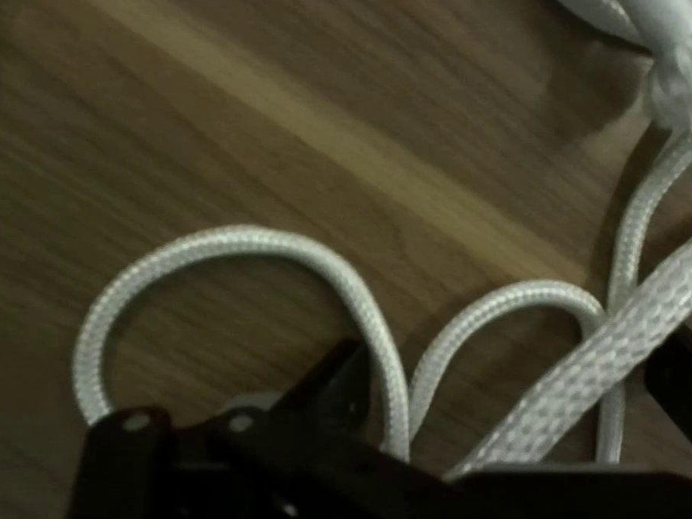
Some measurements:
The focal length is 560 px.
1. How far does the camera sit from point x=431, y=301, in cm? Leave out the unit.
15
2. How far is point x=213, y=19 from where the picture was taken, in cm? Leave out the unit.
13
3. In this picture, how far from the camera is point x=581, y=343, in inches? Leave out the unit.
6
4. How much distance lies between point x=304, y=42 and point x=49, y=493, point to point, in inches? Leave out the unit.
5
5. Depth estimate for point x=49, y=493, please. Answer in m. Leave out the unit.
0.15
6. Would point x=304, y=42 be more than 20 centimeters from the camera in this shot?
No
